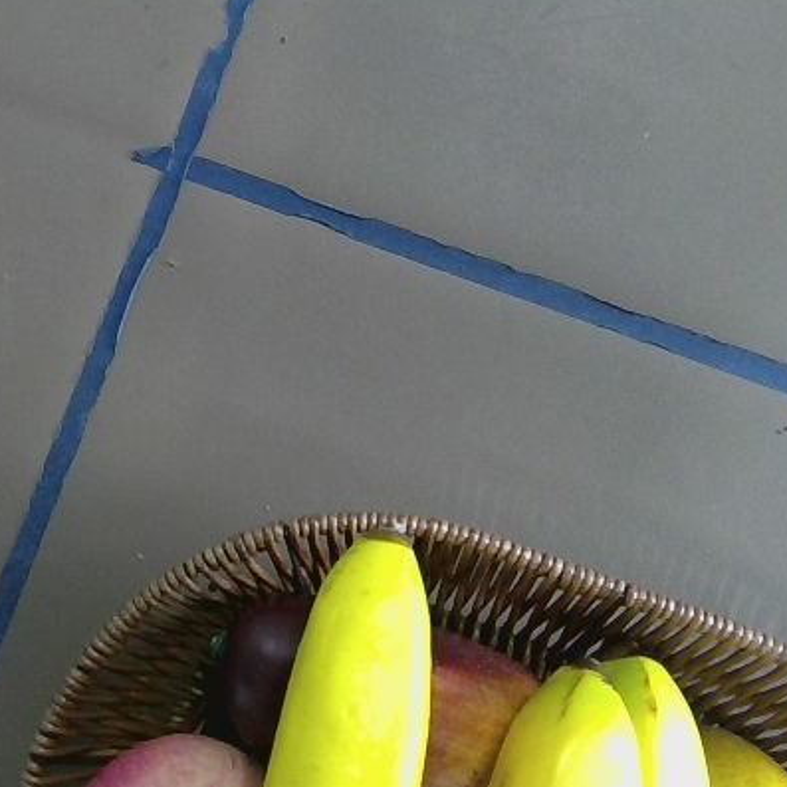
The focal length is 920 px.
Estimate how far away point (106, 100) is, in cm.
35.4
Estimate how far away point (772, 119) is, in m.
0.334
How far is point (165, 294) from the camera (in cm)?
34.9
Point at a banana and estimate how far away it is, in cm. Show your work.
Position in the image: (347, 746)
Edge pixels: (286, 693), (427, 712)
Span in the image = √((427 − 286)² + (712 − 693)²) = 142 px
Physical span ≈ 3.8 cm
Distance from the camera = focal length × physical span ÷ span in the image = 920 × 3.8 ÷ 142 = 24.6 cm
